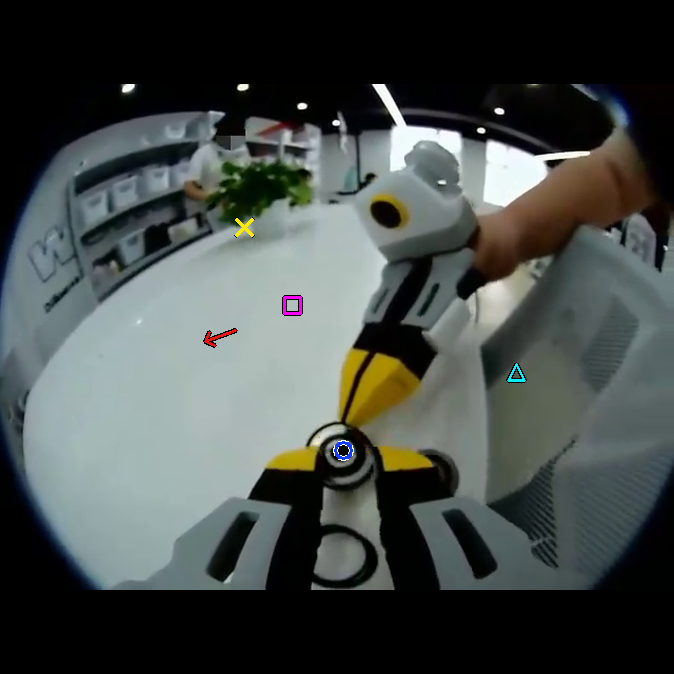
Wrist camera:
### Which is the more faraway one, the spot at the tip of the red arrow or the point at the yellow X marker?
point at the yellow X marker

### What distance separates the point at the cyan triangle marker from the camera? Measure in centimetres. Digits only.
18.7

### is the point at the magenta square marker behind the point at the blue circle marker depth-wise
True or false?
True.

